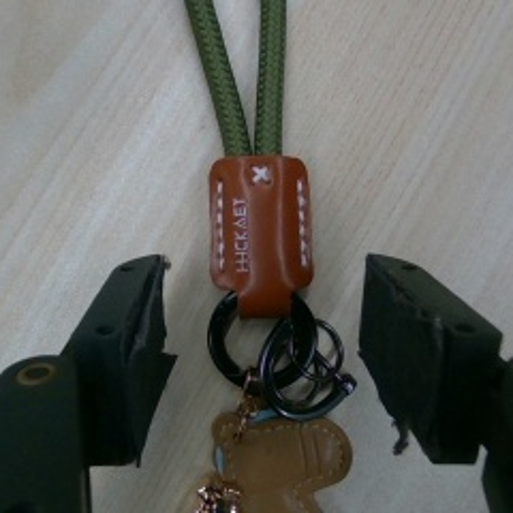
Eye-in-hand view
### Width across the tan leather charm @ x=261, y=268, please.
The tan leather charm @ x=261, y=268 is approximately 0.9 in in width.

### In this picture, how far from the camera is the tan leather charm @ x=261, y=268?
The distance between the lens and the tan leather charm @ x=261, y=268 is 4.3 in.

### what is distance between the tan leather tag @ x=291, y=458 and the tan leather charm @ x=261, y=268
A string stretched from the tan leather tag @ x=291, y=458 to the tan leather charm @ x=261, y=268 would measure 1.9 in.

